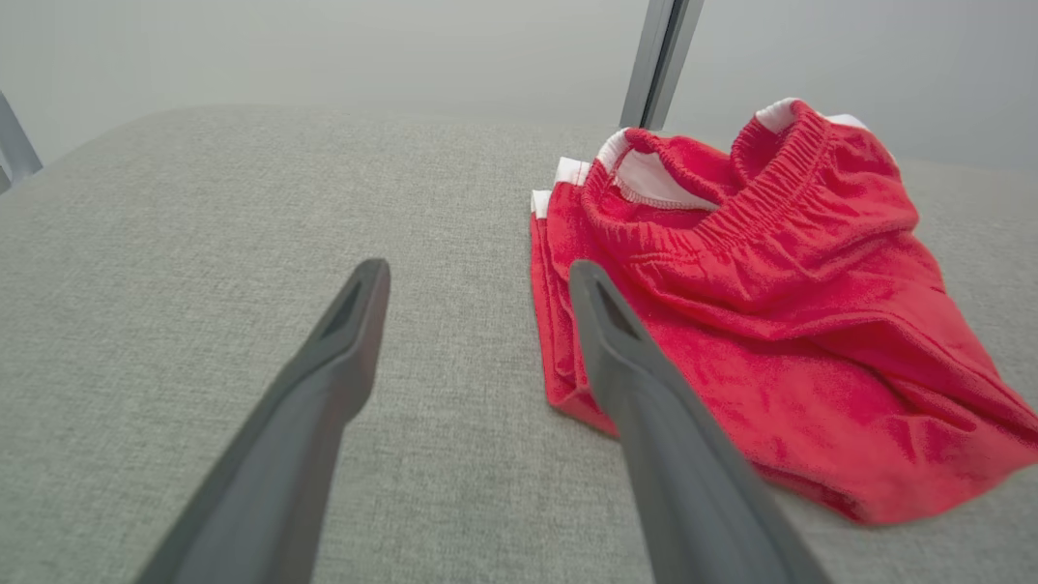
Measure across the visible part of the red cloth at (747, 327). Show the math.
Actual size ≈ 17.7 cm
Edge pixels: (635, 129), (858, 522)
Size in the image = √((858 - 635)² + (522 - 129)²) = 452 px
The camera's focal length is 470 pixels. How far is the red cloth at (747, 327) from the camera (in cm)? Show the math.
Distance = focal length × actual size / size in the image = 470 × 17.7 / 452 = 18.4 cm
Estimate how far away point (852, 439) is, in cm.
14.9
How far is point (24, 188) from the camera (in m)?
0.304
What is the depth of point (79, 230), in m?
0.255
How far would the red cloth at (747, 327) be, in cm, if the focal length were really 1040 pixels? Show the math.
Distance = focal length × actual size / size in the image = 1040 × 17.7 / 452 = 40.7 cm
